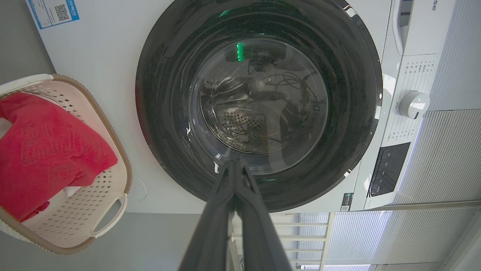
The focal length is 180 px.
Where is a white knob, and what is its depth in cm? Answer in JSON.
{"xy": [415, 102], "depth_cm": 31.9}
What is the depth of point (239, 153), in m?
0.447
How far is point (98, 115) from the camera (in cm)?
36.4
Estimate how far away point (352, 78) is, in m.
0.307
